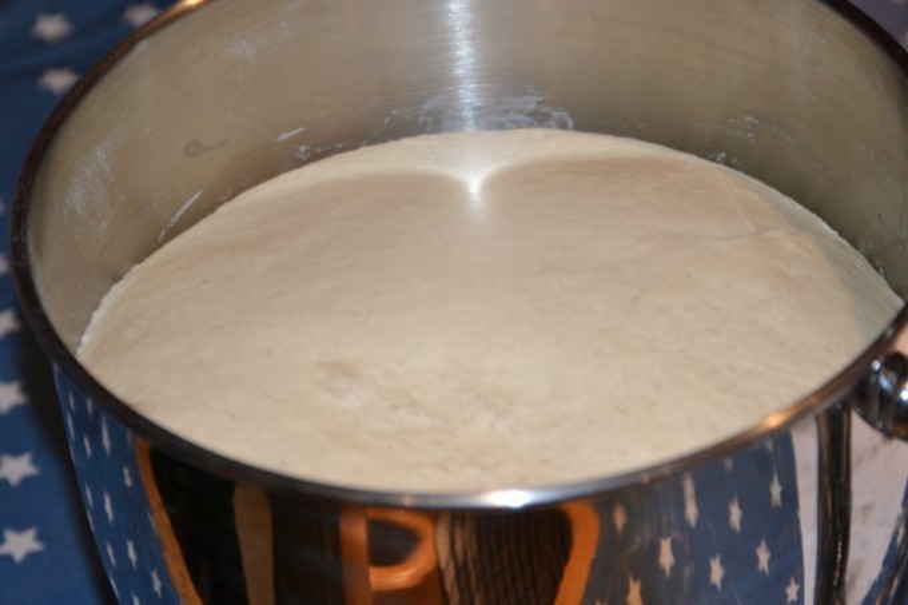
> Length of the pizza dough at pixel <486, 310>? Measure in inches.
8.1 inches.
